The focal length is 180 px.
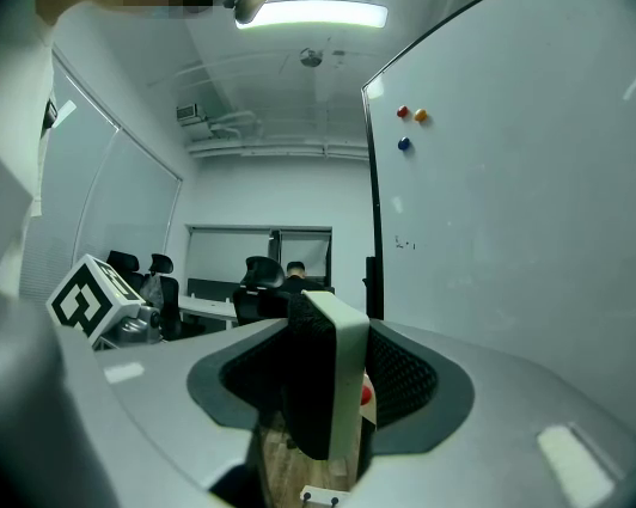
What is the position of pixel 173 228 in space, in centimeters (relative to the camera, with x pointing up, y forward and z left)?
(30.8, 216.6, 201.5)

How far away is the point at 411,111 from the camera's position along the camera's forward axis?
30.3cm

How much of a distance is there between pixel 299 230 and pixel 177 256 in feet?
5.897

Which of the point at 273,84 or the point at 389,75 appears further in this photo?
the point at 273,84

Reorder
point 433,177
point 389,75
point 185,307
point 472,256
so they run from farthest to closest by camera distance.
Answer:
point 185,307 > point 389,75 > point 433,177 > point 472,256

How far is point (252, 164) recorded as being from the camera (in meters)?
2.441

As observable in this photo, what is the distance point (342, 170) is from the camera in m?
2.403

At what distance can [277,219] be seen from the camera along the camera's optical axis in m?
2.356

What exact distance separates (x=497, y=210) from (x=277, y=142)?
2.512 metres

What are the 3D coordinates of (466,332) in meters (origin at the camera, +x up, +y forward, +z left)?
(-0.120, 0.205, -0.212)

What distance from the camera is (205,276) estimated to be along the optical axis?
236.0 cm

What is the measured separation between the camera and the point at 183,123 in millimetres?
1859

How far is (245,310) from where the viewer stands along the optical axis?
3.718ft

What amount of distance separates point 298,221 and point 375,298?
208.3cm

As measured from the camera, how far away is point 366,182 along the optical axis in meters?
2.385

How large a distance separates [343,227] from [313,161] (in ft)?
3.518

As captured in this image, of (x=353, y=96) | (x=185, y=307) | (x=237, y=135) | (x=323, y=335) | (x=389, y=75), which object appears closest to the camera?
(x=323, y=335)

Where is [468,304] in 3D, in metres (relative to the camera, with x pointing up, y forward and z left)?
(-0.078, 0.210, -0.214)

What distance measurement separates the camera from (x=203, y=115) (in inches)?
74.36

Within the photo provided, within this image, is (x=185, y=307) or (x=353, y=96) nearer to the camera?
(x=185, y=307)

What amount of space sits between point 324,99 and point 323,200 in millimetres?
1444

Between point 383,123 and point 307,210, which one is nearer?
point 383,123

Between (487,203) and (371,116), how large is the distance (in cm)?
40.9
